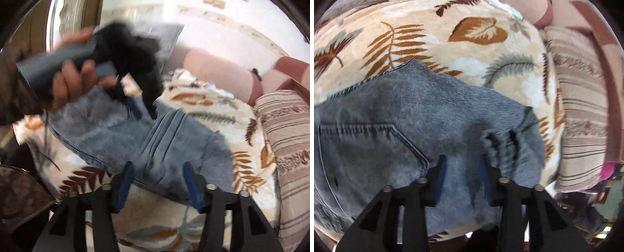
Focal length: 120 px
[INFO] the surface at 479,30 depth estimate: 0.201 m
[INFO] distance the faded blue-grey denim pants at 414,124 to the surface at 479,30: 0.242 m
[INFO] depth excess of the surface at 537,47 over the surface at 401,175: 0.189 m
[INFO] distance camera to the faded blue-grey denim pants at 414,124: 0.128 m
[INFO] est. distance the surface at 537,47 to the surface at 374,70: 0.493 m
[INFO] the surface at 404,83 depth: 0.120 m
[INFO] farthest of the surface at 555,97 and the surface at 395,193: the surface at 555,97
